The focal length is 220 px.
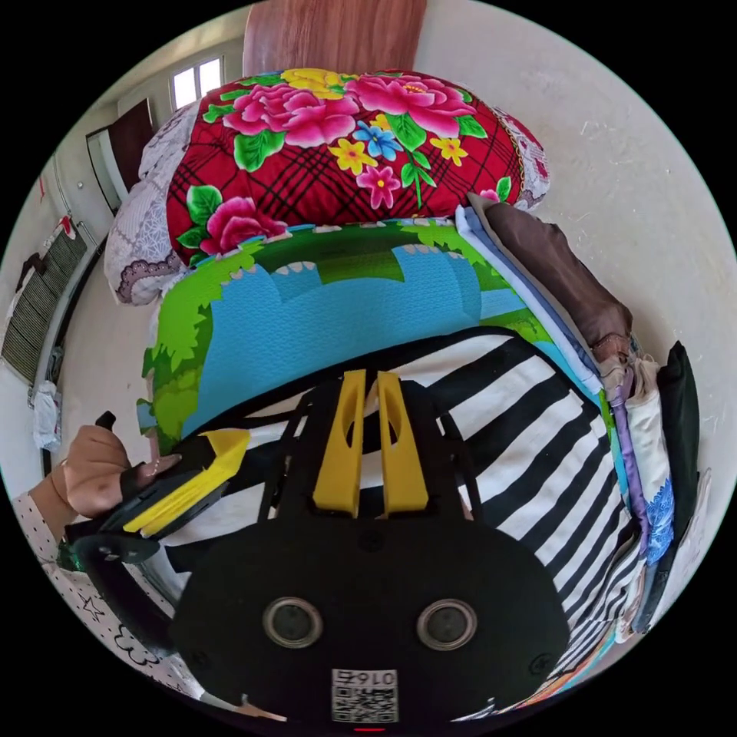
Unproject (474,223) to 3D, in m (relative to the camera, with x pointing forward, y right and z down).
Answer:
(0.387, 0.235, -0.347)

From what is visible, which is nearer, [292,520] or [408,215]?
[292,520]

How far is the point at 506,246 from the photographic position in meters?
0.356

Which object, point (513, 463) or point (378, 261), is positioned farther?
point (378, 261)

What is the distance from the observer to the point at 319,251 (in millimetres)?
331

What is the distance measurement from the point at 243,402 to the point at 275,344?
85 millimetres

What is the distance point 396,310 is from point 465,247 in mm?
269

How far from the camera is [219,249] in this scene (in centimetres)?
29.4

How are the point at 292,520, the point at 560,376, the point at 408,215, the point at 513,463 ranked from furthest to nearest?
the point at 408,215
the point at 560,376
the point at 513,463
the point at 292,520

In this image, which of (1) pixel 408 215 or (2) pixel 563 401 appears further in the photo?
(1) pixel 408 215

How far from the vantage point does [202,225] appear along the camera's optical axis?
233 millimetres

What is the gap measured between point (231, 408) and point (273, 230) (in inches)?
12.19

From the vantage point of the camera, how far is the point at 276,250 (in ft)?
1.051

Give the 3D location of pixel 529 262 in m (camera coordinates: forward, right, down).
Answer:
(0.330, 0.318, -0.230)

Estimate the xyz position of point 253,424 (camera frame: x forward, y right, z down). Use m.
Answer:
(0.220, -0.133, 0.054)

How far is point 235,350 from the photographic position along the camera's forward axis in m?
0.257

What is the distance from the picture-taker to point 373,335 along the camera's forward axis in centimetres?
28.7

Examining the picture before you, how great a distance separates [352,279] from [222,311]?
0.681ft

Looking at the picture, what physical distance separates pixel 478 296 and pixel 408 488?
0.381m

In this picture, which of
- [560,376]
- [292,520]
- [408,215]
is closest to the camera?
[292,520]

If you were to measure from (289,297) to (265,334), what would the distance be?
6.7cm

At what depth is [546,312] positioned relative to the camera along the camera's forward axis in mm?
329

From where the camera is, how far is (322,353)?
26.7 centimetres
